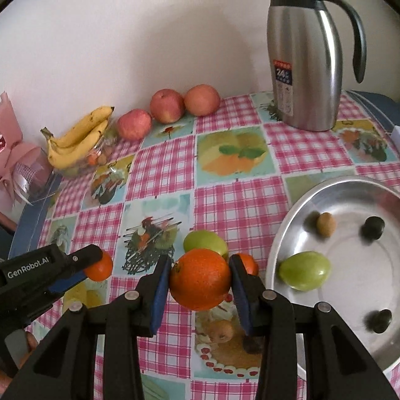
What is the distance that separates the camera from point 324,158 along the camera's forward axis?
0.758ft

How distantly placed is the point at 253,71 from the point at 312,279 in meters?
0.412

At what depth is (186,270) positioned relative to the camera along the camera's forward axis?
9.9 centimetres

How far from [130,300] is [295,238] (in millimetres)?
172

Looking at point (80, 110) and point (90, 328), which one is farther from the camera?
point (80, 110)

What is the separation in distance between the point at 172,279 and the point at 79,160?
0.399 m

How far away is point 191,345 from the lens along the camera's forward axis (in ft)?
0.526

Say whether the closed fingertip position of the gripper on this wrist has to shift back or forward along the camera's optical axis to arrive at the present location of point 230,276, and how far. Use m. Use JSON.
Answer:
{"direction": "back", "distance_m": 0.023}

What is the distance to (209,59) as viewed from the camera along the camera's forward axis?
323mm

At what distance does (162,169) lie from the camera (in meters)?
0.312

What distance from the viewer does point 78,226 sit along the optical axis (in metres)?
0.314

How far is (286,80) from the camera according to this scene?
22.6 cm

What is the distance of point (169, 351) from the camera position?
0.160m

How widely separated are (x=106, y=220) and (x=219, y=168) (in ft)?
0.673

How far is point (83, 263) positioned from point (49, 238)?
0.309 meters

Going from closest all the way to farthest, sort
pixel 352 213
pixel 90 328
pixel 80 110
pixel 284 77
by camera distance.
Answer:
pixel 90 328 → pixel 352 213 → pixel 284 77 → pixel 80 110

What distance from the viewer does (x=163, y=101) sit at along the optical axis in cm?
35.2

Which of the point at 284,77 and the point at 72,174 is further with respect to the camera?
the point at 72,174

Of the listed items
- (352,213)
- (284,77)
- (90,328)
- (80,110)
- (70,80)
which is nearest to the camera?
(90,328)

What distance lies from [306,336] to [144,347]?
0.196m

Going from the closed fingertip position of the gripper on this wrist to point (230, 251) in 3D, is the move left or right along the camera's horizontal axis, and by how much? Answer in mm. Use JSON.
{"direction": "right", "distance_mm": 35}

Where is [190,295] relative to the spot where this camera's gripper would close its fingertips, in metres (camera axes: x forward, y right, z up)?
(-0.032, -0.005, -0.008)

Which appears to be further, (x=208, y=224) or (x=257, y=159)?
(x=257, y=159)

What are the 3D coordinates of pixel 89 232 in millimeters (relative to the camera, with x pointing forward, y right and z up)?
(296, -200, -55)

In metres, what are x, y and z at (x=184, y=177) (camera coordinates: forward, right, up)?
(0.288, -0.023, 0.035)

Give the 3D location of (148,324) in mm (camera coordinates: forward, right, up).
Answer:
(61, -21, -49)

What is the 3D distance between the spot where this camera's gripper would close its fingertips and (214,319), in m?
0.095
